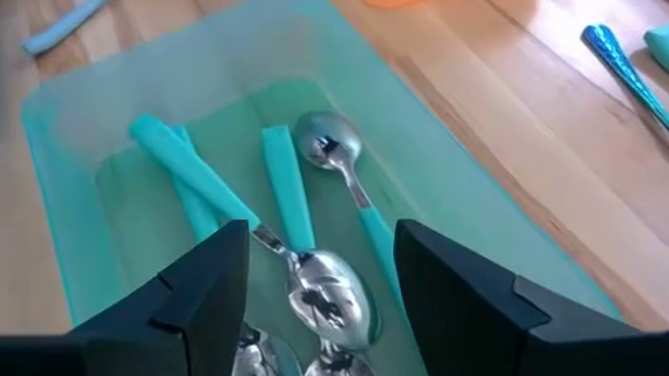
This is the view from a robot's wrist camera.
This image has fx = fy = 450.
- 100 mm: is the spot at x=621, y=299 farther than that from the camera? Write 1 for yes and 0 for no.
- 1
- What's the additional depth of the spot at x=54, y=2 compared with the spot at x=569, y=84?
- 52 mm
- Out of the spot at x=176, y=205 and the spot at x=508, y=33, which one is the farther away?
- the spot at x=508, y=33
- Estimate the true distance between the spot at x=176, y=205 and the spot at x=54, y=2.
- 259 mm
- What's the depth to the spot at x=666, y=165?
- 287 mm
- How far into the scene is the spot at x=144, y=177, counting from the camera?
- 277 mm
